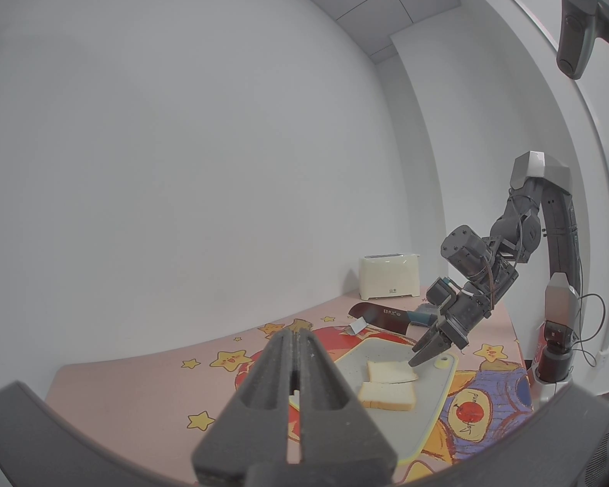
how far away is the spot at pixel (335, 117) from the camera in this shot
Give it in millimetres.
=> 897 millimetres
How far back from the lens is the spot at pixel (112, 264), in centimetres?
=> 29.5 centimetres
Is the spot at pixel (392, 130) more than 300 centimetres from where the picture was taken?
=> no
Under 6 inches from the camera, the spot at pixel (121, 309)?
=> no
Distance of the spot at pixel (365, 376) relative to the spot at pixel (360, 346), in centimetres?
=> 10.6 centimetres
